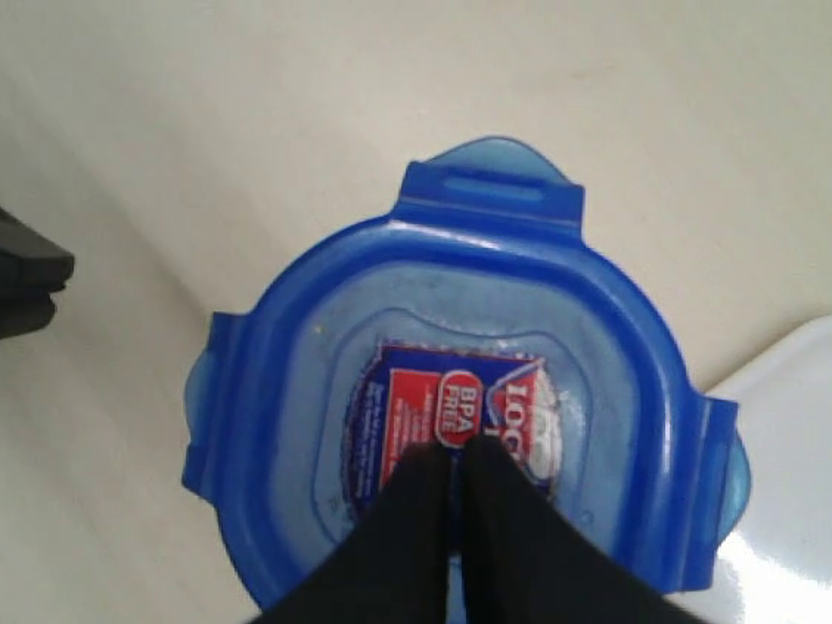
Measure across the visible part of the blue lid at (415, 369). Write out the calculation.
Real span: about 8.6 cm
Endpoints: (190, 378), (682, 360)
Span in pixels = sqrt((682 - 190)^2 + (378 - 360)^2) = 492 px
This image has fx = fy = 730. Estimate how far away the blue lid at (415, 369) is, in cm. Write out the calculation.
Depth = focal length * real span / span in pixels = 730 * 8.6 / 492 = 12.8 cm
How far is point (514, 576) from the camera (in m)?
0.075
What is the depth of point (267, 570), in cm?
12.3
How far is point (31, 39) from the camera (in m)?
0.324
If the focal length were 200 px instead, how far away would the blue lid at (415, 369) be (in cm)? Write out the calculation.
Depth = focal length * real span / span in pixels = 200 * 8.6 / 492 = 3.5 cm
